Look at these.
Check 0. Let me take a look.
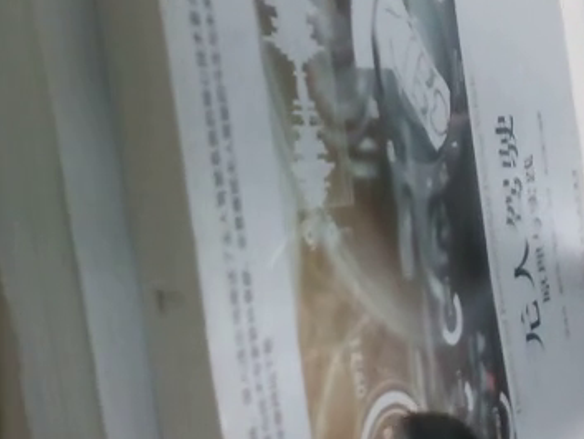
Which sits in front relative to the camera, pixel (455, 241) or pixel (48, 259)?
pixel (48, 259)
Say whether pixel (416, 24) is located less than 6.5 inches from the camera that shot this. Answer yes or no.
No.
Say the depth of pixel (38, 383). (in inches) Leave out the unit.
6.9
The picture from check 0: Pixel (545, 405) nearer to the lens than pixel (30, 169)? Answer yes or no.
No.
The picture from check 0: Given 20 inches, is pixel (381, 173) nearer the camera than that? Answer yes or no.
Yes.
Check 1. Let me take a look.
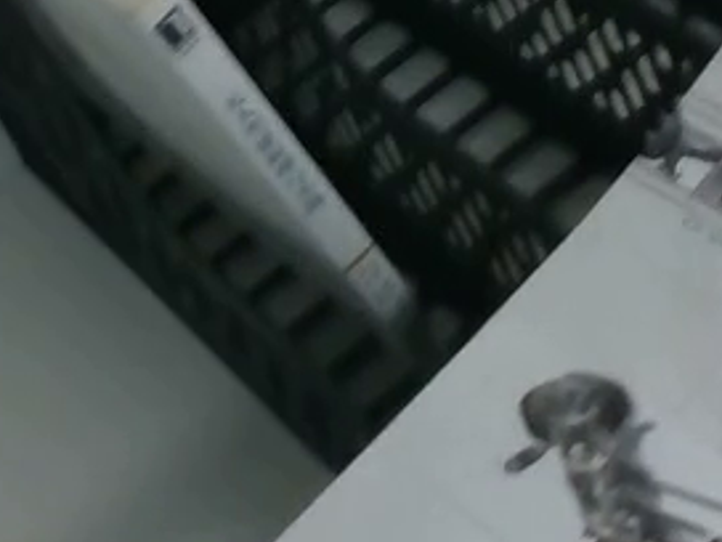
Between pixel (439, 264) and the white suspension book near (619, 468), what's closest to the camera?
white suspension book near (619, 468)
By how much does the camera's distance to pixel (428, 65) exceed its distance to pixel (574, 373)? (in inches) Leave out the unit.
8.3
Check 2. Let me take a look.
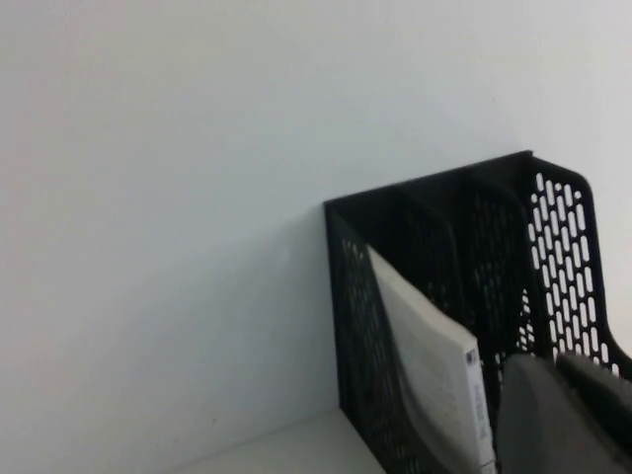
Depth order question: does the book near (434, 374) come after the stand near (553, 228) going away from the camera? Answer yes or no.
No.
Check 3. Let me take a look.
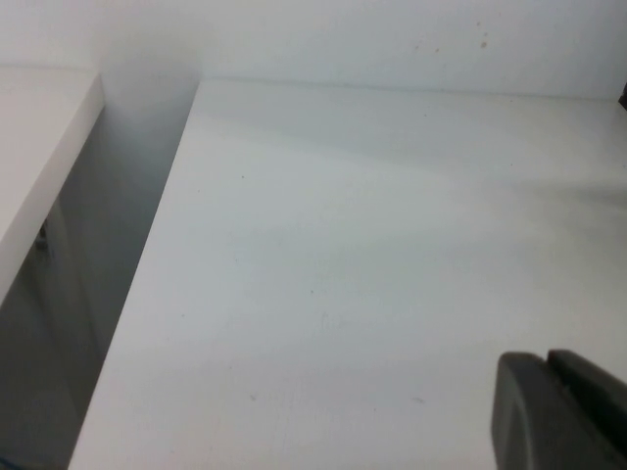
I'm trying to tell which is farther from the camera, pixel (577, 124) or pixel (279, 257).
pixel (577, 124)
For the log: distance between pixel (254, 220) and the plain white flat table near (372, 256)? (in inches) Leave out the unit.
3.3
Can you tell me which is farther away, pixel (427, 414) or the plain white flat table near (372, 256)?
plain white flat table near (372, 256)
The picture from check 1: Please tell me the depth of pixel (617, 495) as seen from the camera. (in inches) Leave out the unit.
15.6
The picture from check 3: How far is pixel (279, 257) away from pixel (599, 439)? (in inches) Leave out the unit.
11.9
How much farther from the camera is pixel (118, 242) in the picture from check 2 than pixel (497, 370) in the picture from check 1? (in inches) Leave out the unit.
4.7
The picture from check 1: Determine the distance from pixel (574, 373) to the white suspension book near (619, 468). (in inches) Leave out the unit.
1.2
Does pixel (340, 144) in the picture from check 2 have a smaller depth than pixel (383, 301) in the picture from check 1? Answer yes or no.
No.
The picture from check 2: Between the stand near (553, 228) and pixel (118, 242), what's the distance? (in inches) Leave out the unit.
17.8
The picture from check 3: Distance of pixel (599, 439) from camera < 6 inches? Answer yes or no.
Yes.
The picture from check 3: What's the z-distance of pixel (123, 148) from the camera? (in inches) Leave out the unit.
25.2
